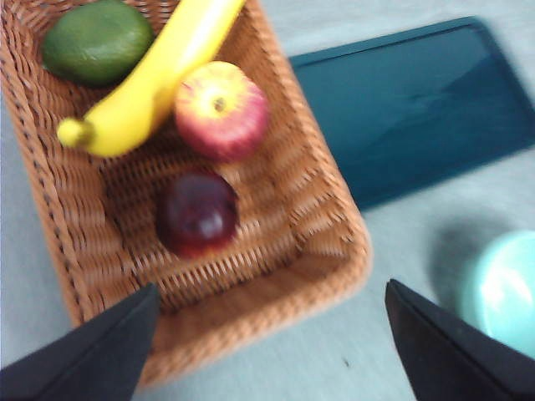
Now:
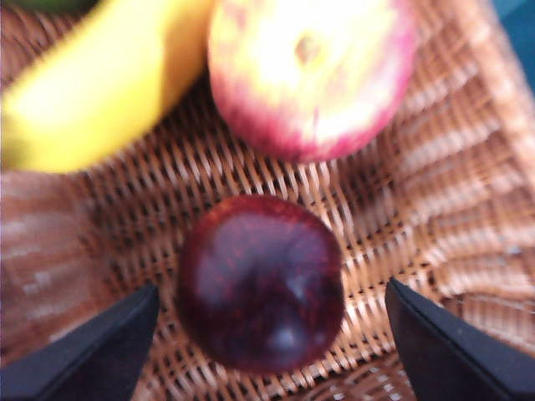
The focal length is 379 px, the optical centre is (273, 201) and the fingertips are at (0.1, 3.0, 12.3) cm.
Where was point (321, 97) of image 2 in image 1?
[225, 124]
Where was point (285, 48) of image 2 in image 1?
[209, 104]
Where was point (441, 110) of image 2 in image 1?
[288, 140]
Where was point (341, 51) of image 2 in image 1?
[232, 106]
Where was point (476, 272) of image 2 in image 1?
[312, 223]
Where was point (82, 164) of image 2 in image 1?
[111, 154]
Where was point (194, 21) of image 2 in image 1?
[168, 92]
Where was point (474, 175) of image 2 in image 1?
[303, 170]
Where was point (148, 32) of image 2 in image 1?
[146, 96]
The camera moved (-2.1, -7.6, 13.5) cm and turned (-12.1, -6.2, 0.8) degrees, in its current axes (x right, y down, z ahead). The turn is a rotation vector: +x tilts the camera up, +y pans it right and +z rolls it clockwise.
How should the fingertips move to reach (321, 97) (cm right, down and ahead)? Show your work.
Match in image 1: (225, 124)
Lens distortion: small
Without the rotation = (225, 124) rotated by (12.1, 6.2, -0.8) degrees = (263, 37)
Disparity in y = 37 - 97 = -60 px
Pixels from centre = 37 - 201 = -164 px
Depth = (focal length * move down - pixels from centre * move ahead) / disparity = (379 * (-7.6) - (-164) * 13.5) / (-60) = (-2880.4 - (-2214)) / (-60) = -666.4 / (-60) = 11.1 cm
Right of the camera = (x - centre x) * depth / focal length = (321 - 273) * 11.1 / 379 = 1.4 cm
Down from the camera = (y - centre y) * depth / focal length = (97 - 201) * 11.1 / 379 = -3.0 cm
From the fingertips = (right, down, depth) - fingertips = (1.4, -3.0, 11.1) - (0.1, 3.0, 12.3) = (1.3, -6.0, -1.2) cm
Between the fingers? no
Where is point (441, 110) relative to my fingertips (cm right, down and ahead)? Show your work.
Match in image 1: (288, 140)
Lens distortion: small
Without the rotation = (288, 140) rotated by (12.1, 6.2, -0.8) degrees = (330, 52)
Disparity in x = 330 - 441 = -111 px
Pixels from centre = 330 - 273 = 57 px
Depth = (focal length * move right - pixels from centre * move ahead) / disparity = (379 * (-2.1) - 57 * 13.5) / (-111) = (-795.9 - 769.5) / (-111) = -1565.4 / (-111) = 14.1 cm
Right of the camera = (x - centre x) * depth / focal length = (441 - 273) * 14.1 / 379 = 6.3 cm
Down from the camera = (y - centre y) * depth / focal length = (110 - 201) * 14.1 / 379 = -3.4 cm
From the fingertips = (right, down, depth) - fingertips = (6.3, -3.4, 14.1) - (0.1, 3.0, 12.3) = (6.2, -6.4, 1.8) cm
Between the fingers? no
